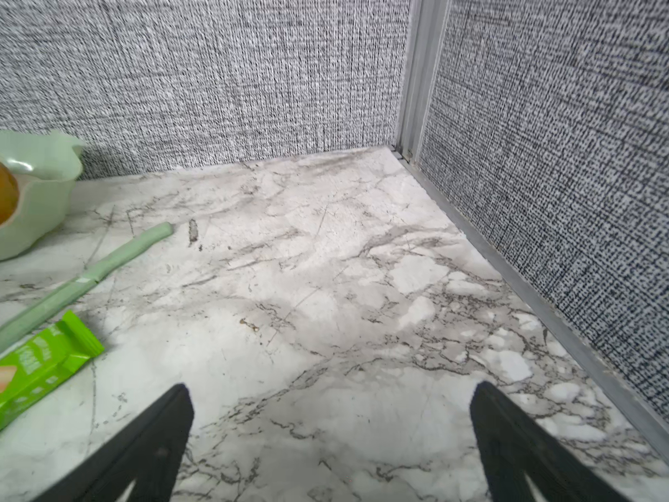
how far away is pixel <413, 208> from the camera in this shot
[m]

Approximately 0.343 m

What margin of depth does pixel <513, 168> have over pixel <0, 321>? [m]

Approximately 0.088 m

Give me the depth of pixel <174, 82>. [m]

Approximately 0.349 m

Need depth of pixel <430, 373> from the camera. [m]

Approximately 0.201 m

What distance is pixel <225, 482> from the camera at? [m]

Approximately 0.157 m

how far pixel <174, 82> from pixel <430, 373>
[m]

Approximately 0.417 m

